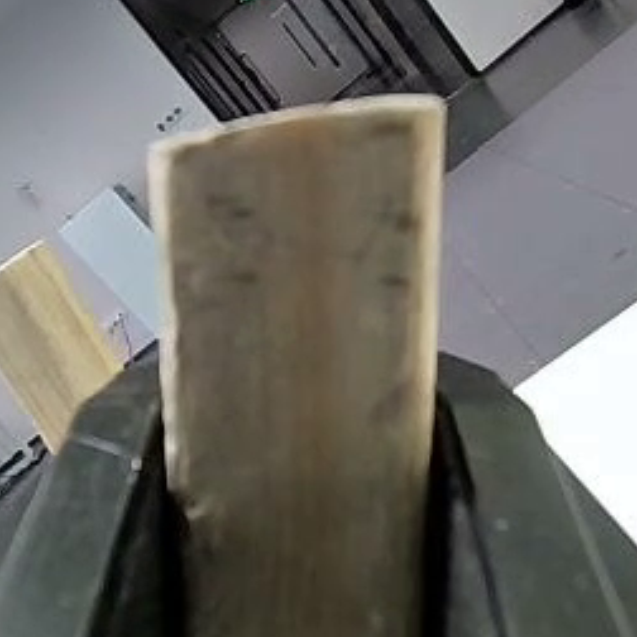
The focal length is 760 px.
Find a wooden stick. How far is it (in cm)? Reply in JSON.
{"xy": [297, 216], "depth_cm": 5.9}
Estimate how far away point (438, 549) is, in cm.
6.4
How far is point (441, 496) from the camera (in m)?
0.064
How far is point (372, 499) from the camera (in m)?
0.064
